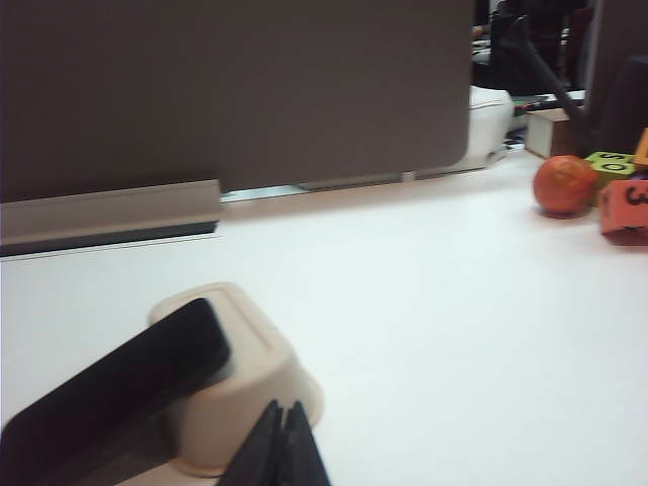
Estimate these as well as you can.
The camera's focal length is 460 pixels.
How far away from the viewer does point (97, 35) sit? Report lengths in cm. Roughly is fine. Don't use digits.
Sixty-six centimetres
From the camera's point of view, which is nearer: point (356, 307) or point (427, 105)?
Point (356, 307)
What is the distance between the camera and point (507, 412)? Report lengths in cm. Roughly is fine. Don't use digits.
Thirty-two centimetres
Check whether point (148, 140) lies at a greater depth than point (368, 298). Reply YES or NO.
YES
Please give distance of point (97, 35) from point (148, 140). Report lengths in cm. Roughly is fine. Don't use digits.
Sixteen centimetres
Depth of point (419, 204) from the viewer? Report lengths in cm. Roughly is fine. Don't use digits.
Seventy-one centimetres
